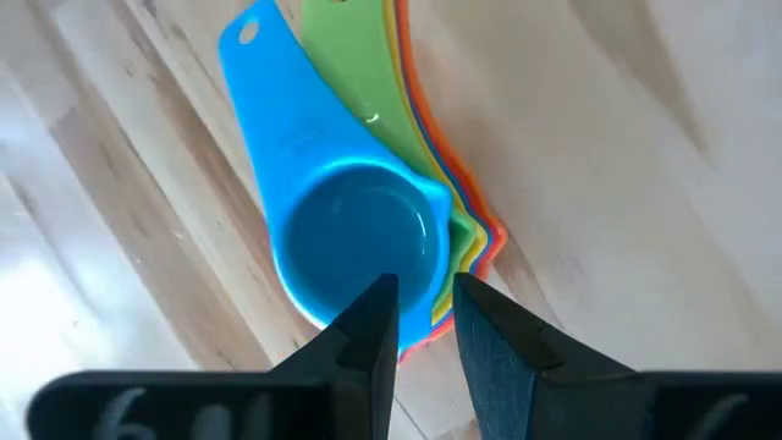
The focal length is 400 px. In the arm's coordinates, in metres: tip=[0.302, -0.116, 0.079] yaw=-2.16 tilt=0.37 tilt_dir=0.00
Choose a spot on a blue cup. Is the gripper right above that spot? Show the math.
Blue cup: at (354, 238)
Going straight down, the gripper lands at: (439, 277)
Offset right in the image ≈ -0.032 m
Offset up in the image ≈ 0.012 m
Image right, in the arm's axes = (cos(yaw), sin(yaw)) = (cos(-2.16), sin(-2.16)) = (-0.556, -0.831)
Image up, in the arm's axes = (-sin(yaw), cos(yaw)) = (0.831, -0.556)
Move = offset right × image right + offset up × image up = -0.032 × (-0.556, -0.831) + 0.012 × (0.831, -0.556) = (0.028, 0.020) m
New position = tip + move = (0.302, -0.116) + (0.028, 0.020) = (0.330, -0.096) m
Length of the move = √(0.028² + 0.020²) = 0.034 m
Lined up (within 0.02 m)? 0.034 ≥ 0.02, so no
